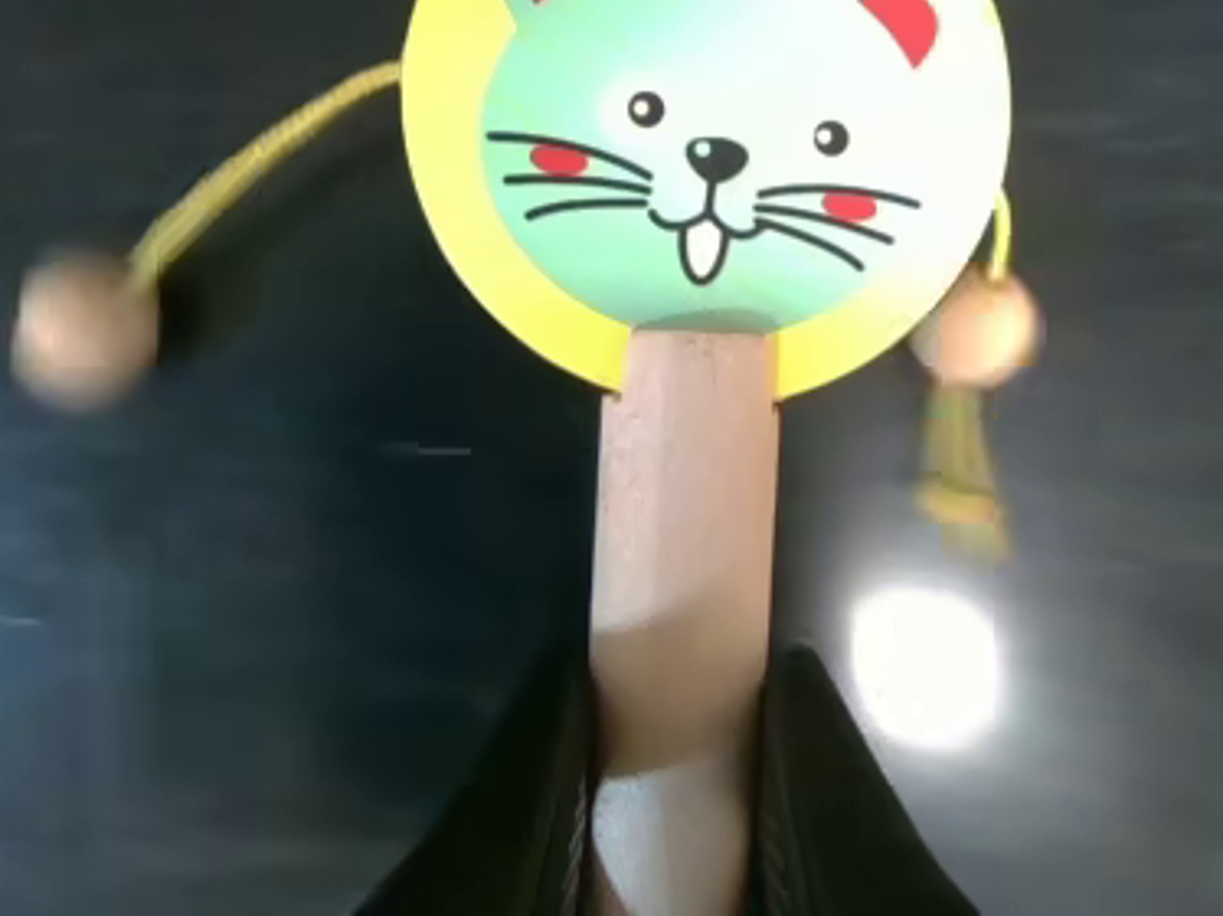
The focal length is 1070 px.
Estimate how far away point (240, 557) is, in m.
0.107
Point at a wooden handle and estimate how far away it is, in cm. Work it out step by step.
Position in the image: (685, 534)
Endpoints: (594, 620), (767, 629)
Apparent size = √((767 - 594)² + (629 - 620)²) = 173 px
Actual size ≈ 1.4 cm
Depth = focal length × actual size / apparent size = 1070 × 1.4 / 173 = 8.7 cm
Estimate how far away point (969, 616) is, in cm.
11.5
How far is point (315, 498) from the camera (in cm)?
10.7
